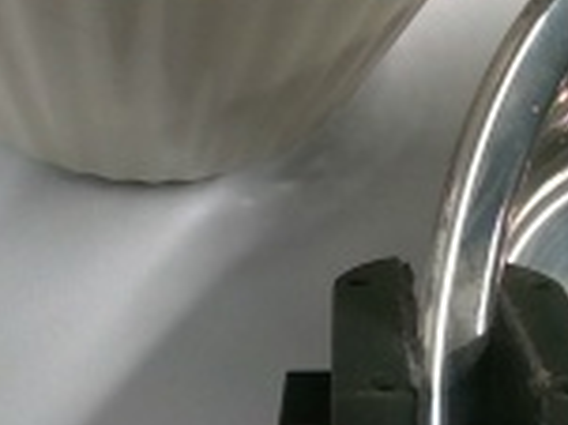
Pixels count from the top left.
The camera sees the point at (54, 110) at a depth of 10.4 centimetres.
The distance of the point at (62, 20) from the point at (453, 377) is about 5.0 centimetres.
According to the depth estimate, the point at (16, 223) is 13.1 centimetres from the camera.
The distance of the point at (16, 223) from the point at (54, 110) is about 3.3 centimetres.
